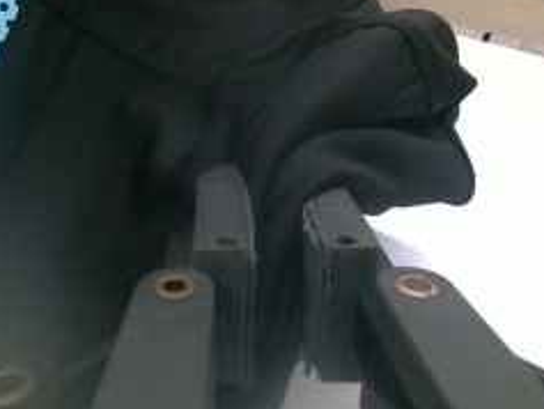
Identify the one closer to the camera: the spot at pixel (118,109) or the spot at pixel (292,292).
The spot at pixel (292,292)

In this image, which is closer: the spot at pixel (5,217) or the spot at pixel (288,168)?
The spot at pixel (288,168)

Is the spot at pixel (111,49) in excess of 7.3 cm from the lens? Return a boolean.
True

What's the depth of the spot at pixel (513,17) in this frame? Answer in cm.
138.2 cm

